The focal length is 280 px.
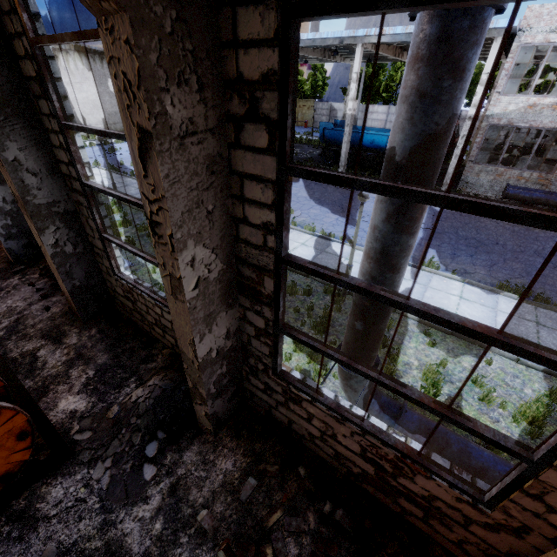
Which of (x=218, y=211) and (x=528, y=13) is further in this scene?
(x=528, y=13)

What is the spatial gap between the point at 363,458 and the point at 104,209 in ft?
21.1

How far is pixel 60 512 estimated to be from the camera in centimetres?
395

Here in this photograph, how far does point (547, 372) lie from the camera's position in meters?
6.62

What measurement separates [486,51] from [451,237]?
1806 cm

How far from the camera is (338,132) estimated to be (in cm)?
2203

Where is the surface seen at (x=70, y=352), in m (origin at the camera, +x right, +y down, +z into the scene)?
(-4.62, 1.64, 6.20)

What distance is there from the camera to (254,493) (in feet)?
13.6

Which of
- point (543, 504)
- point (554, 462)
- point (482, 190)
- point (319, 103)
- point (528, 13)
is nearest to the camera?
point (554, 462)

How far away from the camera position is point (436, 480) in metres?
3.22

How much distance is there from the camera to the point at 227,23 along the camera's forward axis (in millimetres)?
2230

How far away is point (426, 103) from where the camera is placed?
2510 mm

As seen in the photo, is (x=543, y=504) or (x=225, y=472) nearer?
(x=543, y=504)

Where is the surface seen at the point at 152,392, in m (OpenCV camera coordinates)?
(-2.29, 2.09, 5.07)

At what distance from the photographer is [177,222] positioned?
8.58 ft

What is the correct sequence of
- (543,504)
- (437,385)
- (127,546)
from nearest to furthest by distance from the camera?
1. (543,504)
2. (127,546)
3. (437,385)

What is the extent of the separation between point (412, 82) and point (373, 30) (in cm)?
1800

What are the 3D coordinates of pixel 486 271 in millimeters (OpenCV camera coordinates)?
(7744, -244, 10391)

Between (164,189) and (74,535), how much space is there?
4.78m

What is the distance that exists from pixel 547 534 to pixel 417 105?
4.24 m

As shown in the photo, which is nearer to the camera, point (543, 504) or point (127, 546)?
point (543, 504)

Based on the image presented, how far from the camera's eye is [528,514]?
268 centimetres

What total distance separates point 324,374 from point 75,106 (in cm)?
3871
